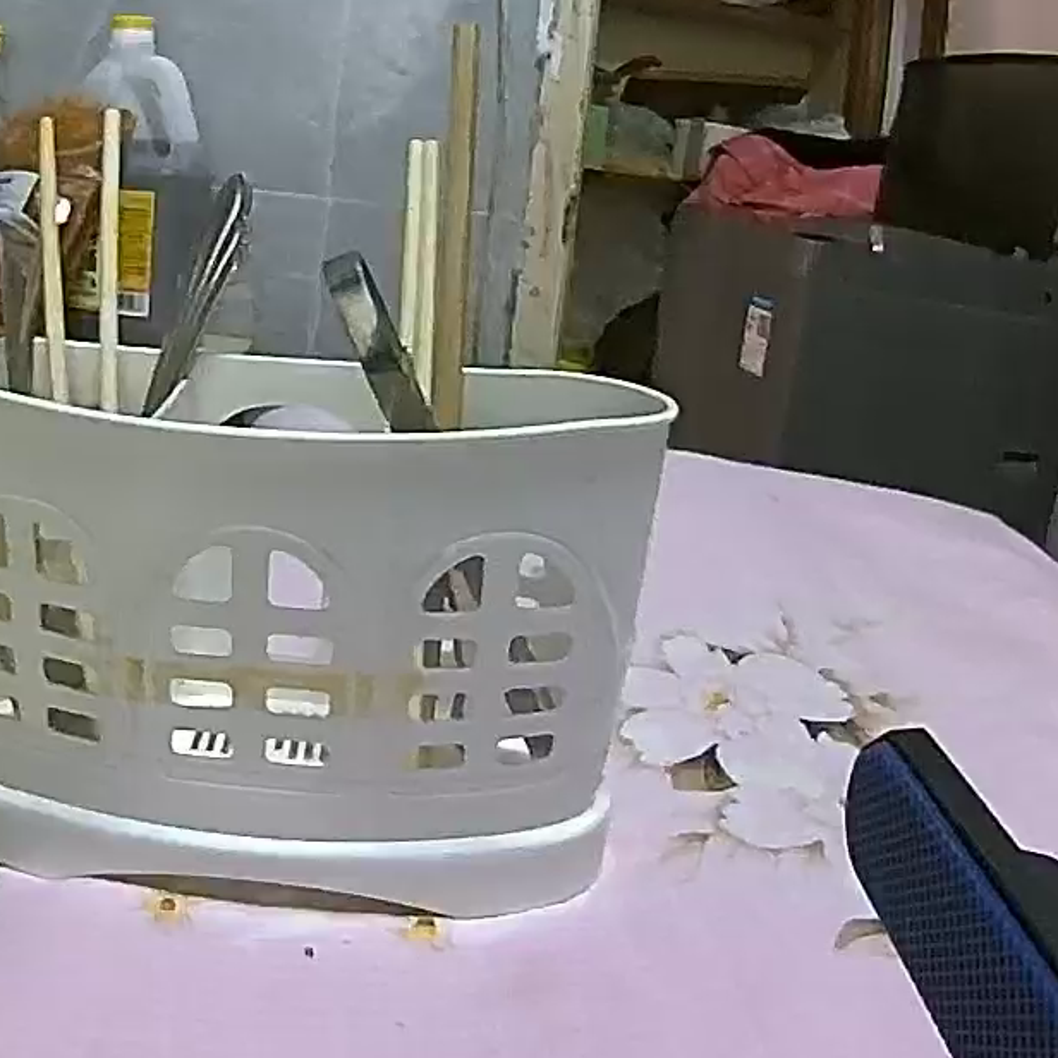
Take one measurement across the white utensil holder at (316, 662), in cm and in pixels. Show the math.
True size ≈ 13.8 cm
Opposite edges: (263, 883), (292, 360)
Apparent size = √((292 − 263)² + (883 − 360)²) = 524 px
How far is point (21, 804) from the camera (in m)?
0.245
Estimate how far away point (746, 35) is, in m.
2.002
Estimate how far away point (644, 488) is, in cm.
23.8
